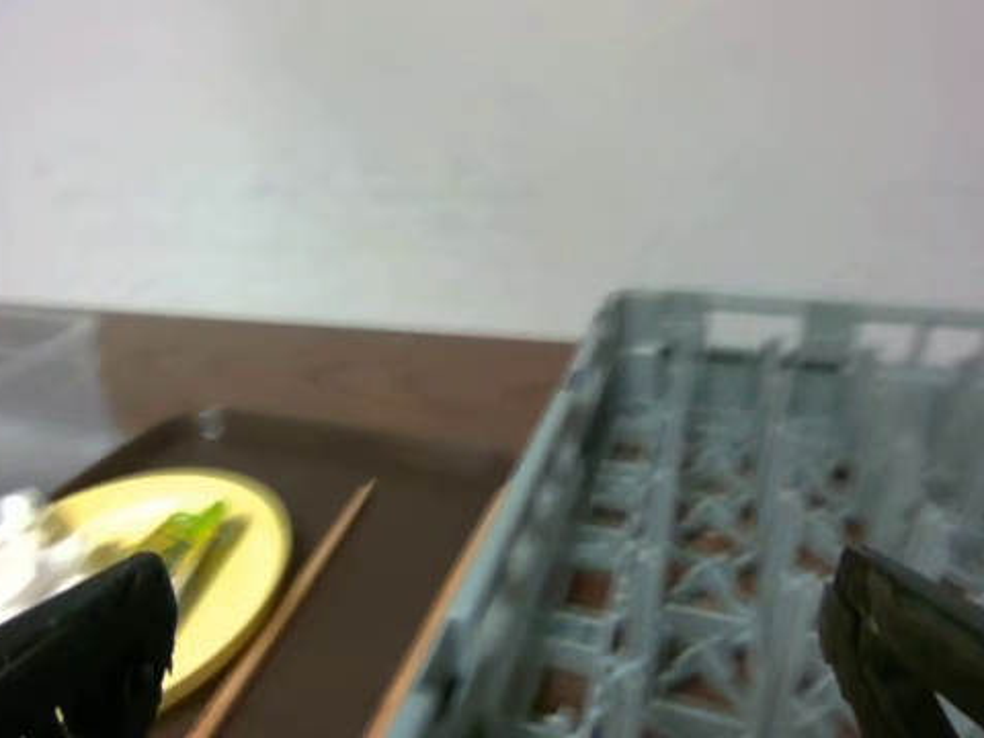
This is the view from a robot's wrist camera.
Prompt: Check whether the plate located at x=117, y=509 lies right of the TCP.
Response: no

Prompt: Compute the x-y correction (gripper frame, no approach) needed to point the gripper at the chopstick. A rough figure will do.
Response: left: 5 inches, then down: 7 inches

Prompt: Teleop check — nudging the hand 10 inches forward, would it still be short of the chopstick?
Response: no

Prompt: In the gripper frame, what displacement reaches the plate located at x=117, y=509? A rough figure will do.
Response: left: 9 inches, then down: 7 inches, then forward: 10 inches

